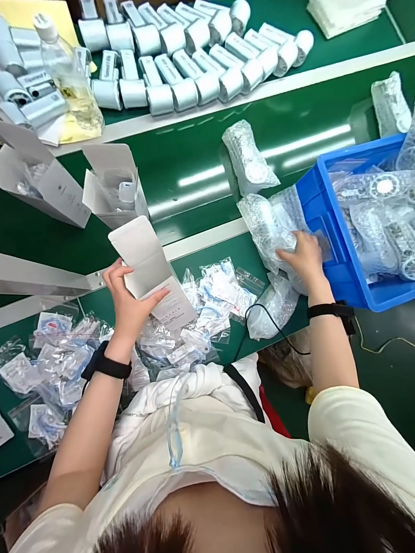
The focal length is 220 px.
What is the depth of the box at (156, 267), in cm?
40.6
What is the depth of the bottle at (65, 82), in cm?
45.3
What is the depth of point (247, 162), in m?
0.551
